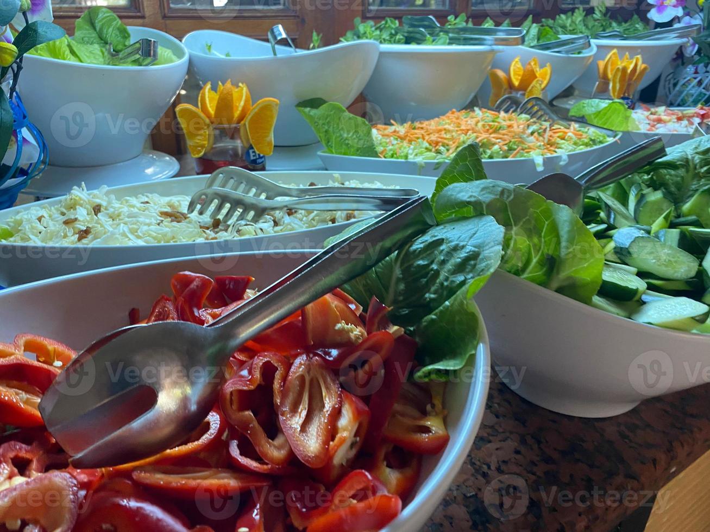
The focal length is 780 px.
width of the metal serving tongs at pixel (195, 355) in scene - 4 cm
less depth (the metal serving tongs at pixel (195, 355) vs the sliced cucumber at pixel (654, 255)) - the metal serving tongs
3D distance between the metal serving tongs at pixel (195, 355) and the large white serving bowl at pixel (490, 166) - 52 cm
